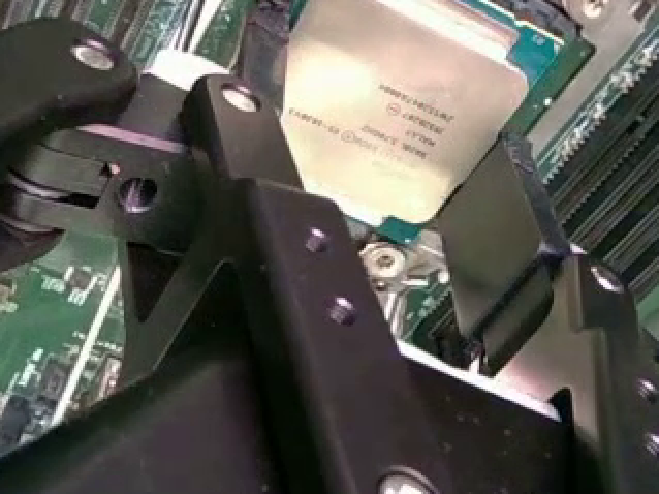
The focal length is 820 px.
> Is it the case that the spot at pixel (203, 449) is closer to the camera than the spot at pixel (211, 125)?
yes
> Distance of the spot at pixel (587, 56) from the lens (cm)?
15.2 cm
> Please give distance of the spot at pixel (203, 449) from the spot at pixel (616, 232). I need it in cm.
13.4 cm
> distance from camera to the spot at pixel (253, 470) (cm)?
6.9 cm
> distance camera the spot at pixel (616, 232)
I need it in cm.
17.9 cm
> What is the depth value of the spot at pixel (389, 3) (cm)?
13.6 cm
